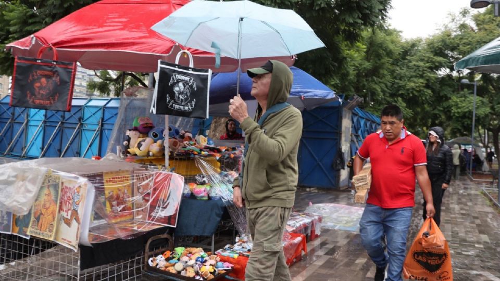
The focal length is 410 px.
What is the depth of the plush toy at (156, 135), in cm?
514.5
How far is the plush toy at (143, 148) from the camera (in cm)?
497.7
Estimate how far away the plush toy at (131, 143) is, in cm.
521.9
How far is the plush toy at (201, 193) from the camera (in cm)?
470.7
